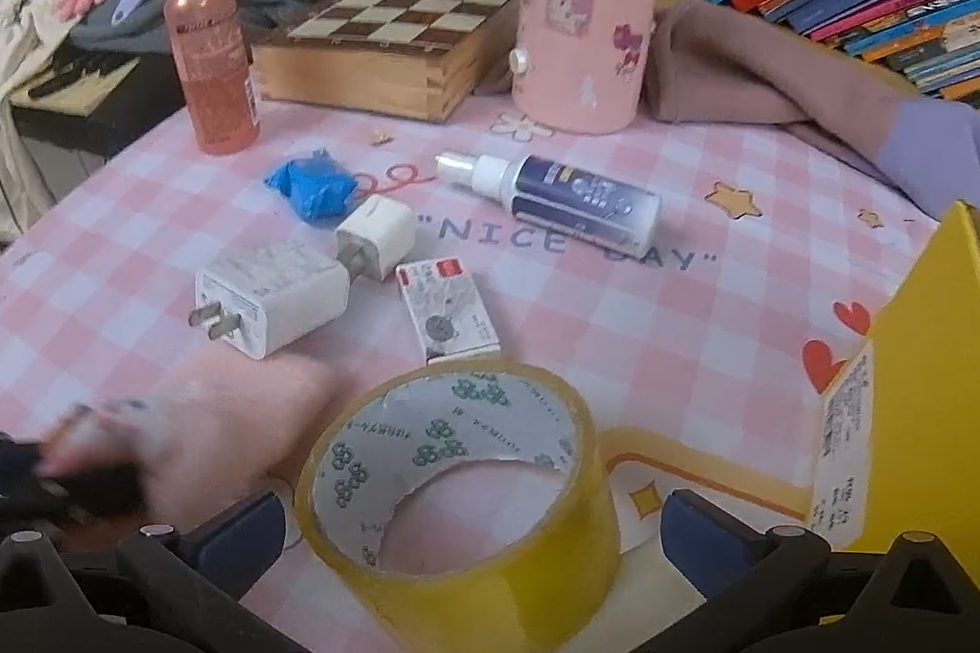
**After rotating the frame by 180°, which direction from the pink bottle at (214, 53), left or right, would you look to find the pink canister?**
left

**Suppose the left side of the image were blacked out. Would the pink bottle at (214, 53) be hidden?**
yes

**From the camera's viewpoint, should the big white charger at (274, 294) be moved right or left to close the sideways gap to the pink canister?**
right

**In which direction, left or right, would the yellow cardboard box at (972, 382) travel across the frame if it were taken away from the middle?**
right

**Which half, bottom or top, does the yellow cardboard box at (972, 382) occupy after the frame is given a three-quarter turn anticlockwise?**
bottom

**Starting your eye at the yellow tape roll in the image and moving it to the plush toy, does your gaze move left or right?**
left

